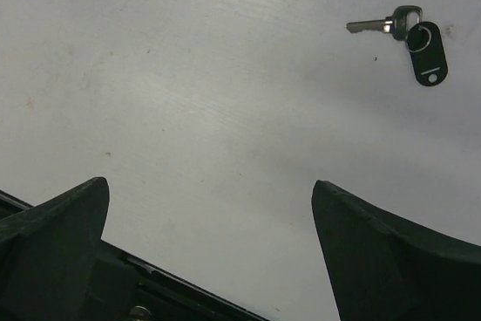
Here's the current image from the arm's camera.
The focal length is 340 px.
Would turning the camera right reduce the error in centring the small key @ 396,24? Answer in JSON.
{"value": "yes"}
If this photo were printed as a transparency, would the small key @ 396,24 appear on the right or left when viewed face-down? Answer in JSON.
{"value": "left"}
If the camera were level and pointing due south, would the black-tagged key @ 424,44 be toward the east or west? Answer in JSON.
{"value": "west"}
